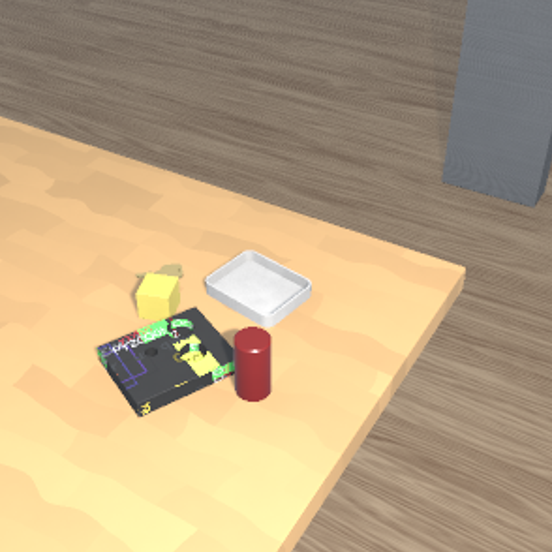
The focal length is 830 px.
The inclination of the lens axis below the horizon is 39 deg.
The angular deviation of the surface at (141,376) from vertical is 90 deg.
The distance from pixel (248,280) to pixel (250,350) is 6.3 inches.
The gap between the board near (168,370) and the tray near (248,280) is 1.2 inches.
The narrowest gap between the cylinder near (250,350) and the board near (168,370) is 0.3 inches.
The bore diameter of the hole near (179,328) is 1.0 inches.
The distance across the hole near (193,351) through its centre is 0.9 inches.
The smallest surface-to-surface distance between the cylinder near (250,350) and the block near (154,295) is 3.7 inches.
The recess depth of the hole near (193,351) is 0.4 inches.
